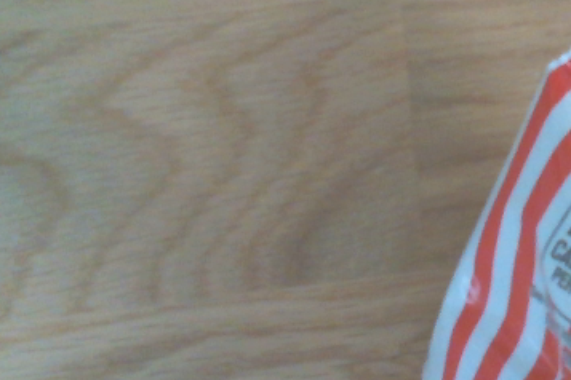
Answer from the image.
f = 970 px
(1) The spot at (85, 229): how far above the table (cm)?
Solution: 0.0
